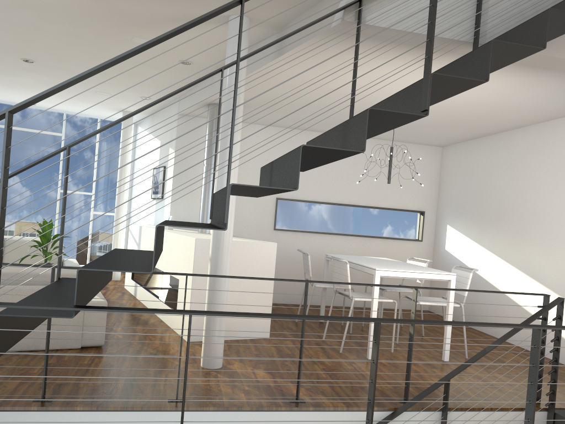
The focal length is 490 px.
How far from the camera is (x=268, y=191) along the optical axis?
198 cm

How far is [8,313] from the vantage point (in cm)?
162

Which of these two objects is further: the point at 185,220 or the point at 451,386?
the point at 185,220

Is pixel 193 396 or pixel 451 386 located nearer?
pixel 193 396

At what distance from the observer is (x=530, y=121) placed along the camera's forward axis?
4.75 metres

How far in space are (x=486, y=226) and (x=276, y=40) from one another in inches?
150

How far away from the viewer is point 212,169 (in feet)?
16.7

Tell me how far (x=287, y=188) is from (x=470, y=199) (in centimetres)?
461

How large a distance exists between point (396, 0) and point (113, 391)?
9.07 feet

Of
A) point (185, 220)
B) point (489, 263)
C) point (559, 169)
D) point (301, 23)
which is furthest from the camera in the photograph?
point (185, 220)

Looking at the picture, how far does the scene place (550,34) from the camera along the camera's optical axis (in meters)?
2.23

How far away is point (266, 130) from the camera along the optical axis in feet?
19.9

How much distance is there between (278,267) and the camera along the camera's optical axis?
20.2ft

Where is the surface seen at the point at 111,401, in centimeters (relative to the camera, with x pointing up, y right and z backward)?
(-95, -92, -263)

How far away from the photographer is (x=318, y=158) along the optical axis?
2121 millimetres

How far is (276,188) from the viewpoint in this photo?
1.77 m

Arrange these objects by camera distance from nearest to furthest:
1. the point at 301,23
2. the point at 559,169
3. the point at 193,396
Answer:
1. the point at 193,396
2. the point at 301,23
3. the point at 559,169

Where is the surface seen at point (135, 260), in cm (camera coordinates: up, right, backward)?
(-15, -61, -204)

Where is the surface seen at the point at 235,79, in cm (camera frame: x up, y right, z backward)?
(52, -17, -174)

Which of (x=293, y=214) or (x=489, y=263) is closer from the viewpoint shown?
(x=489, y=263)

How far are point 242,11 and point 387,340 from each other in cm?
361

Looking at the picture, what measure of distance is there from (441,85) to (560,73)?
1.86m

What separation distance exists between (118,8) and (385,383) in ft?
10.3
